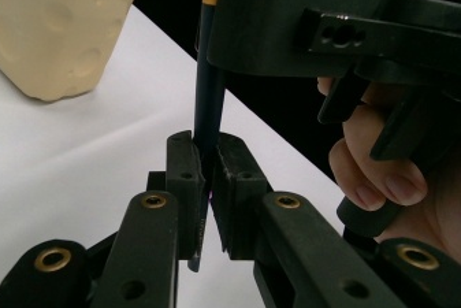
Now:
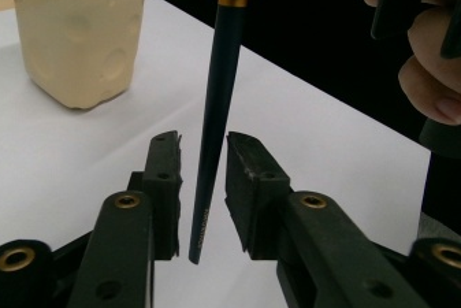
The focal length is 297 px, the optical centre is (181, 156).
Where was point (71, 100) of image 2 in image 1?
[33, 89]
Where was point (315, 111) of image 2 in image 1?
[264, 145]
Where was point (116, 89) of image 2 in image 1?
[83, 88]
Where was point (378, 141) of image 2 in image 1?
[313, 182]
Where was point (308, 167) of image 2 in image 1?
hidden
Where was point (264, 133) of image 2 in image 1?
hidden
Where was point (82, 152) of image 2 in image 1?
[36, 146]
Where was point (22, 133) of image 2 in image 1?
out of view
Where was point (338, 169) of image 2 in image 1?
hidden
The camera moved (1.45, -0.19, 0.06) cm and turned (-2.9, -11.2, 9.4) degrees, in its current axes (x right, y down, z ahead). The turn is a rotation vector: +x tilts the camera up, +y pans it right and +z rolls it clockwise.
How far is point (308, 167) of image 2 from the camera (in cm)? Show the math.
Match in image 1: hidden, so can't triangulate
Depth by eye ≈ 30.1 cm
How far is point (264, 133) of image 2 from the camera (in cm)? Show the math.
Match in image 1: hidden, so can't triangulate
Depth by eye ≈ 32.0 cm
